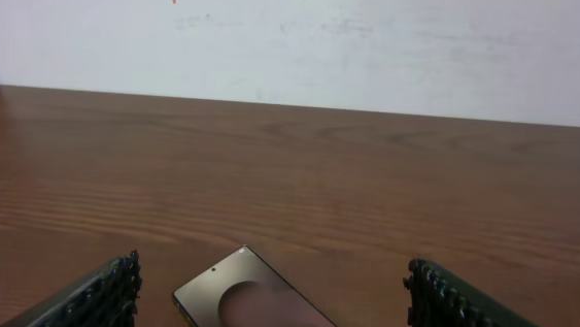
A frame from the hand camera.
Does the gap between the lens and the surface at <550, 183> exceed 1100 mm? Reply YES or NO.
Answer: NO
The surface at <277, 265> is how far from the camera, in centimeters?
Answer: 30.5 cm
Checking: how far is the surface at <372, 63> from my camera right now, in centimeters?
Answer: 57.1 cm
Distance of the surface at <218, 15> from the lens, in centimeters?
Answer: 53.2 cm
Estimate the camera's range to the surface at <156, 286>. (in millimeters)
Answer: 276 mm
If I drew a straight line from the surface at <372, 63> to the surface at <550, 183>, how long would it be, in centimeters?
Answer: 31.2 cm
